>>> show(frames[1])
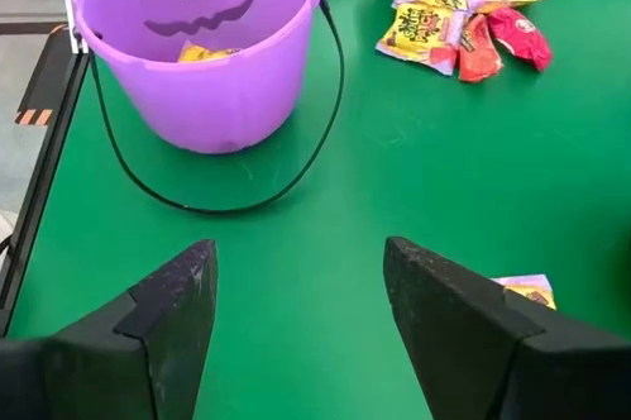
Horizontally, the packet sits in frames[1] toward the right.
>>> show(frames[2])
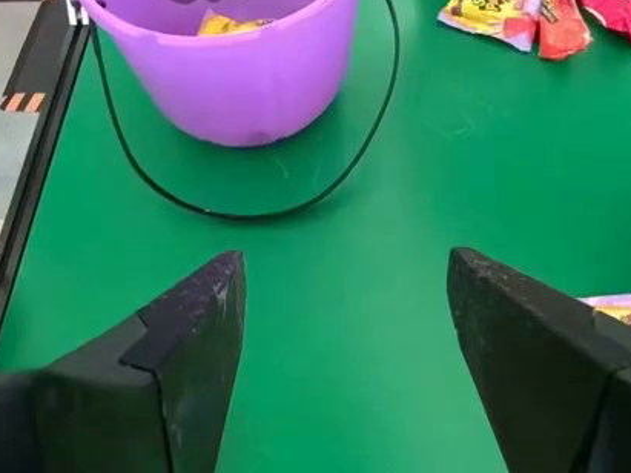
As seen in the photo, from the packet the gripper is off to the left.
